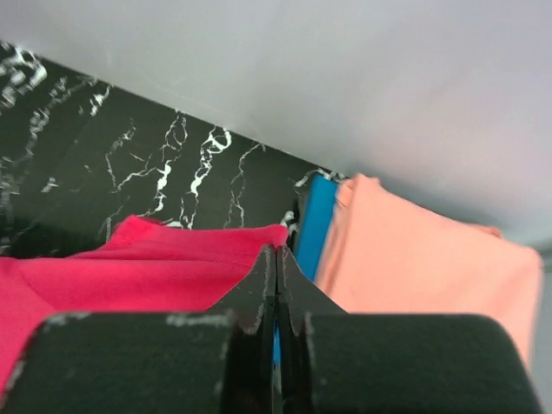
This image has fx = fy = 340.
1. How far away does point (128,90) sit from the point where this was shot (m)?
0.379 m
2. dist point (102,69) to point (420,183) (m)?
0.369 m
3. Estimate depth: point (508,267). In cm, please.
35.1 cm
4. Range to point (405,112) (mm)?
301 mm
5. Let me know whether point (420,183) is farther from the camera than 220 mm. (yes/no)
yes
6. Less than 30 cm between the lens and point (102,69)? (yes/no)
no
